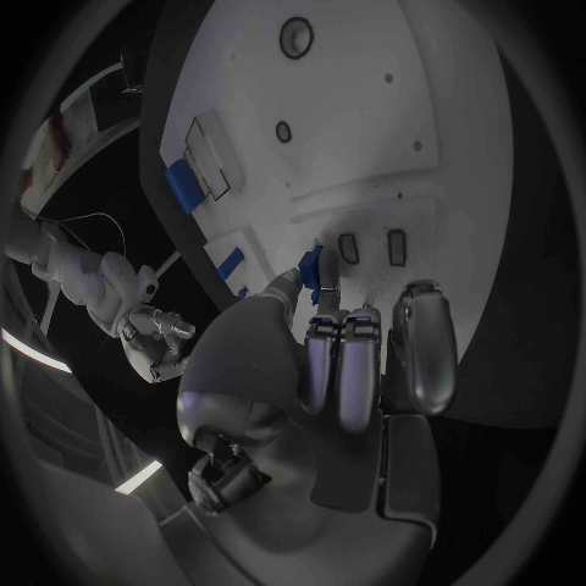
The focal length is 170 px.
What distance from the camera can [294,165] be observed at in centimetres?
10.5

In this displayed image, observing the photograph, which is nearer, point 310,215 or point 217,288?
point 310,215

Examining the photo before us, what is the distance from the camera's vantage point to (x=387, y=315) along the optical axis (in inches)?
5.89

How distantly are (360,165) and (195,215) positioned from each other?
282mm

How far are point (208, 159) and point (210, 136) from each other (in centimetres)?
2.1

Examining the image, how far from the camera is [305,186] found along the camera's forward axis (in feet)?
0.366

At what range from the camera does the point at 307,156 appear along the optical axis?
3.79 inches

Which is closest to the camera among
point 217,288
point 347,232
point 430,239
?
point 430,239

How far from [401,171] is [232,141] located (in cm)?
14.4

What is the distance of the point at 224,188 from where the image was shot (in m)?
0.140

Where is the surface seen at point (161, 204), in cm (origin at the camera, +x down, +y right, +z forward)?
(-20.6, -37.8, 35.3)

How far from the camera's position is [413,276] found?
10.1 cm

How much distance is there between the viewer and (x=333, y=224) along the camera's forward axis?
0.117 metres

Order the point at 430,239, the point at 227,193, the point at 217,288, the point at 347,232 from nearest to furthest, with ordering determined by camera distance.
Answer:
the point at 430,239, the point at 347,232, the point at 227,193, the point at 217,288

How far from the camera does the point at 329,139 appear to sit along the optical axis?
0.268ft

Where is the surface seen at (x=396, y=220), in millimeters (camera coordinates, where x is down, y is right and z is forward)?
(-37, 63, 88)

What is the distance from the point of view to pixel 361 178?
0.282 ft

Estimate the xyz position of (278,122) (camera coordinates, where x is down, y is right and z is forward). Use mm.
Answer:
(-94, -11, 89)

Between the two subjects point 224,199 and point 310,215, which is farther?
point 224,199

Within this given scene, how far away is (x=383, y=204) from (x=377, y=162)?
0.023 metres

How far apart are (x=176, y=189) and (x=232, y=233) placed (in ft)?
0.313

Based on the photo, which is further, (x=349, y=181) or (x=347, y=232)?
(x=347, y=232)

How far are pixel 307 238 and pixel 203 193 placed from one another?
15.5 cm
